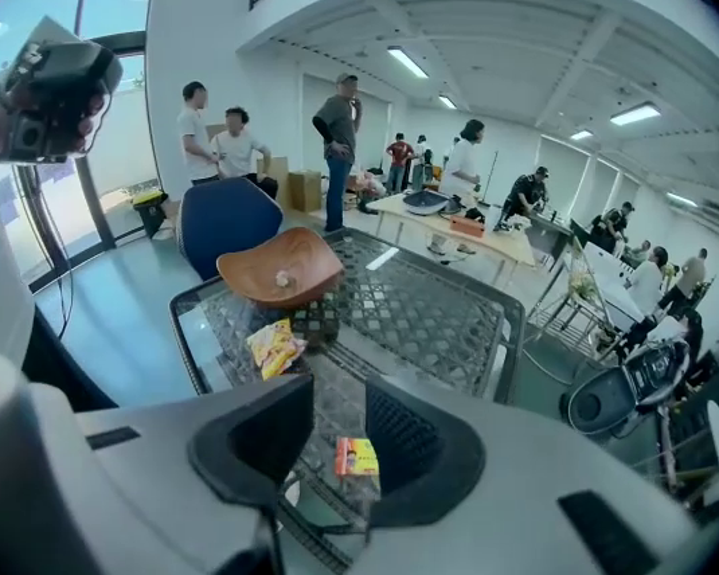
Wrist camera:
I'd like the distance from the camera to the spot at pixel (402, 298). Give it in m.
0.47 meters

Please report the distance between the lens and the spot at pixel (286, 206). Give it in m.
3.54 meters

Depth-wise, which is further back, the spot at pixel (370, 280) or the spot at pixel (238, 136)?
the spot at pixel (238, 136)

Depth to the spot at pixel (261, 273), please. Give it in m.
0.43 meters

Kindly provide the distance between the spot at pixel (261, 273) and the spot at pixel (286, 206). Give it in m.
3.64 meters

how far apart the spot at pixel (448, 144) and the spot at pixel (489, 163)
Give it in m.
1.27 meters

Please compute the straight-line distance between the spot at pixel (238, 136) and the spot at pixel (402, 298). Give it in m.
2.67 meters

